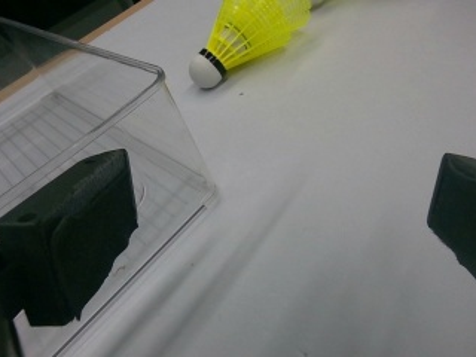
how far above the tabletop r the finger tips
0.053 m
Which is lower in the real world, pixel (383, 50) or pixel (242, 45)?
pixel (383, 50)
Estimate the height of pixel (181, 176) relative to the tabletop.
0.028 m
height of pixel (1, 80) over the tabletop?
0.032 m
